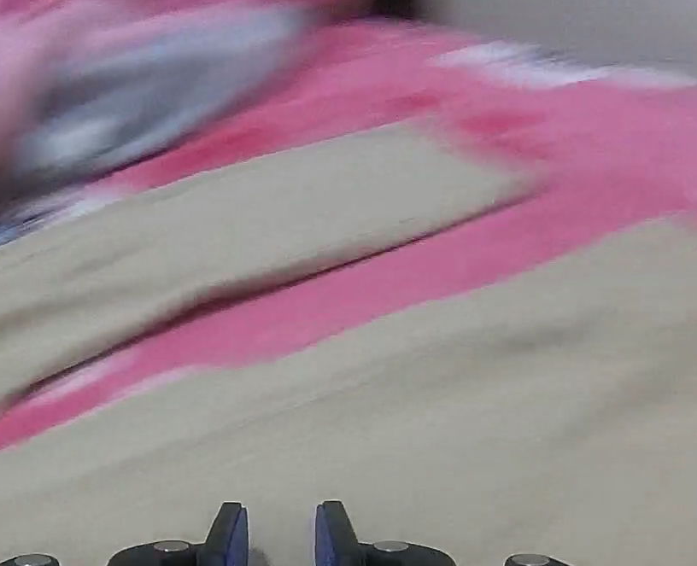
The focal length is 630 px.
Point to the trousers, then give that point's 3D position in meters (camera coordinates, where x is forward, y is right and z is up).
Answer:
(461, 396), at (0.202, 0.037, -0.036)

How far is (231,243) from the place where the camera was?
1.063ft

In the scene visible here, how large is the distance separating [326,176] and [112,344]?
0.596 ft

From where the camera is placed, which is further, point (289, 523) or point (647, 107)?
point (647, 107)

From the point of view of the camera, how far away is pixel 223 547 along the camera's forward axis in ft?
0.324

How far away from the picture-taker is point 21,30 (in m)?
0.475

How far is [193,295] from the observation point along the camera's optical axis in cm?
28.0

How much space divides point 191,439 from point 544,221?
20.9cm

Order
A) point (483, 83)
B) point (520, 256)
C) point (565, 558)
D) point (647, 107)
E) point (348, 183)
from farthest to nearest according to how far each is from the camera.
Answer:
point (483, 83)
point (647, 107)
point (348, 183)
point (520, 256)
point (565, 558)

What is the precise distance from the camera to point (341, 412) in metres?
0.201

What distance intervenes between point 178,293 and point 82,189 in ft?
0.800

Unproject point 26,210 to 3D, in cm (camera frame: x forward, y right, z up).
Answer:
(45.8, -25.1, 6.4)

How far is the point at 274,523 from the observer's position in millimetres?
165

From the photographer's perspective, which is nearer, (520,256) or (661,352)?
(661,352)

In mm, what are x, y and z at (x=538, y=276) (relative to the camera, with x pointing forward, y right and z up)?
(261, 80, 4)

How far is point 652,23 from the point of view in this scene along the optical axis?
3.937 feet

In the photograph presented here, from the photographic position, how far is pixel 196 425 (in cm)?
20.4

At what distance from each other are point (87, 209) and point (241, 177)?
0.396 ft
